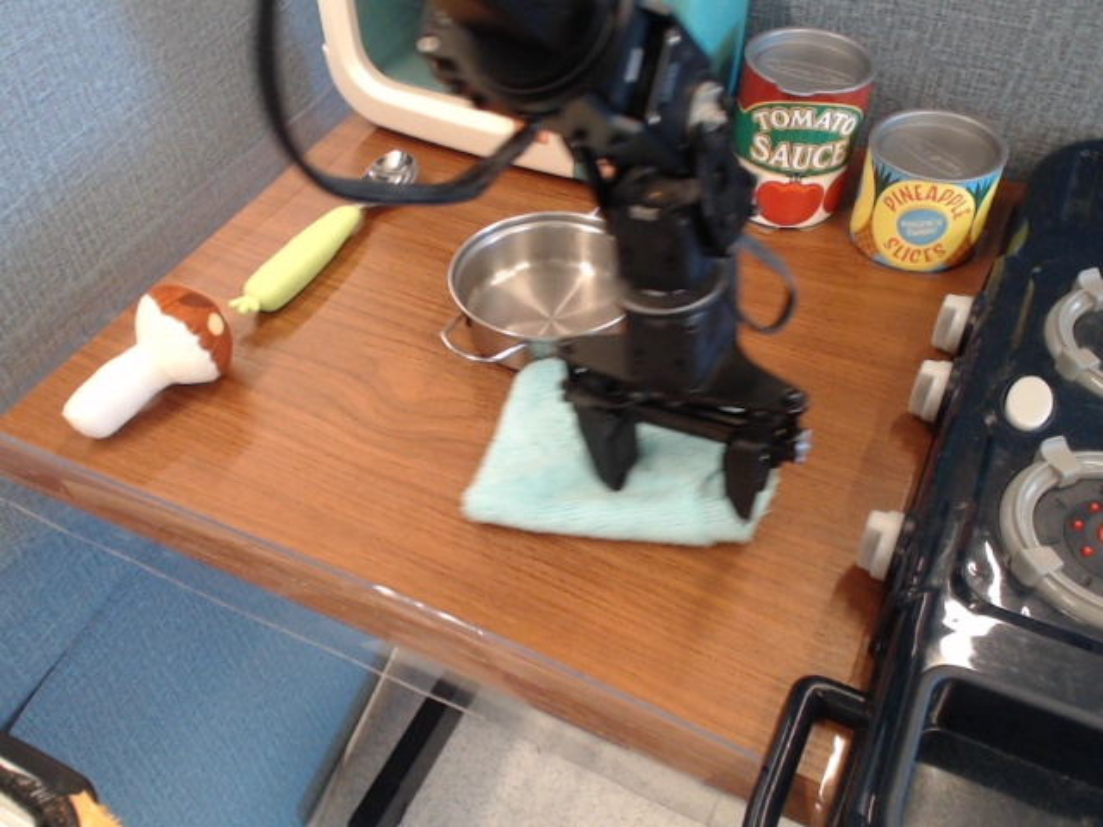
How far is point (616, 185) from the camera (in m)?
0.352
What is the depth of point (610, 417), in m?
0.415
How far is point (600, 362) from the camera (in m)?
0.405
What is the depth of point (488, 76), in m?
0.241
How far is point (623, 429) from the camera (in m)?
0.435
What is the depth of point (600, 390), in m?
0.414
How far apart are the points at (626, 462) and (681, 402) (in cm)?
6.9
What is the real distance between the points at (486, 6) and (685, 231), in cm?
13.7
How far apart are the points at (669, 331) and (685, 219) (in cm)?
4.8
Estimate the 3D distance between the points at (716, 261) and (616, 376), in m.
0.069
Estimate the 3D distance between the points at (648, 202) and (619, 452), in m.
0.131
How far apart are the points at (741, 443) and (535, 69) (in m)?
0.192
